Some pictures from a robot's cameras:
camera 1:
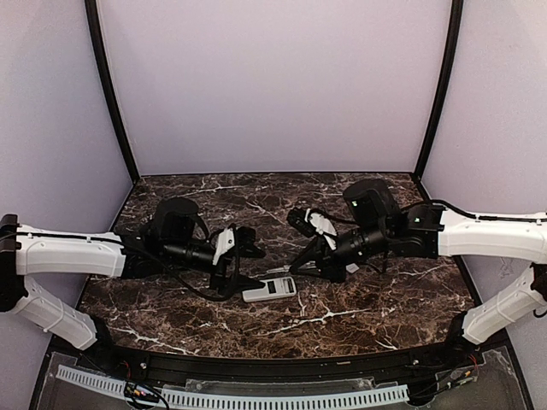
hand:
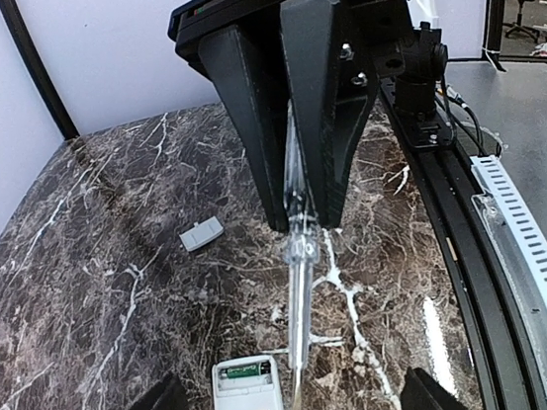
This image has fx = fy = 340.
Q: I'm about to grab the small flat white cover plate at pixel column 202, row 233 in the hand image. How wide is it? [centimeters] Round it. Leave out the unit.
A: 5
